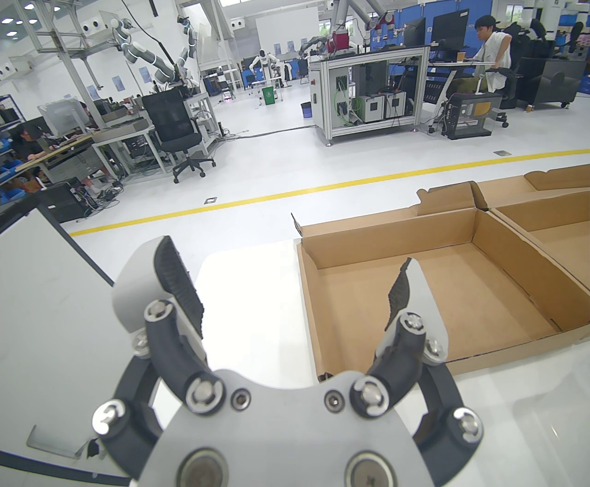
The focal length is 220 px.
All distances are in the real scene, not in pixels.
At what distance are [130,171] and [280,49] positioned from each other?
463.8 centimetres

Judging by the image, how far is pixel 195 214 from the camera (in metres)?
2.206

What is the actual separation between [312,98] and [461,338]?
3656mm

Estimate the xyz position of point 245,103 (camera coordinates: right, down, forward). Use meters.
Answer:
(-1.089, -3.733, 5.653)

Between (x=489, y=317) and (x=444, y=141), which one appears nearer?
(x=489, y=317)

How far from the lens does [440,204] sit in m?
0.453

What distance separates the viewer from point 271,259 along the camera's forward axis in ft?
1.522

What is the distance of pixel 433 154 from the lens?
2300 millimetres

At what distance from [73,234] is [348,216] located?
302.2 centimetres

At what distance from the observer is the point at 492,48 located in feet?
7.108

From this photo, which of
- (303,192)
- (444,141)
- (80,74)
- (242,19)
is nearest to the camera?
(303,192)

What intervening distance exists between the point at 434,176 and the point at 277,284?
2.208 meters

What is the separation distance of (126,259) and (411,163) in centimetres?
286.0

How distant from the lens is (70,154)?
2902mm

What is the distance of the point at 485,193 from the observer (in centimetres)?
54.8

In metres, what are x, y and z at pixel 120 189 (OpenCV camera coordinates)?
(-2.492, -0.846, 3.195)

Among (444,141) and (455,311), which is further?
(444,141)

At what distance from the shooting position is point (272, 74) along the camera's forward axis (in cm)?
566.5

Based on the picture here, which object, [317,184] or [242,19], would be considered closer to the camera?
[317,184]

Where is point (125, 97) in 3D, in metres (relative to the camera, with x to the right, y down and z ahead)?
(-2.769, -2.549, 3.552)

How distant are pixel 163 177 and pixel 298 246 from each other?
11.448ft

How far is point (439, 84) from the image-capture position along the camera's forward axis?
2.723 metres

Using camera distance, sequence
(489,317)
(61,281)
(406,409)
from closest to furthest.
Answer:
(406,409)
(489,317)
(61,281)
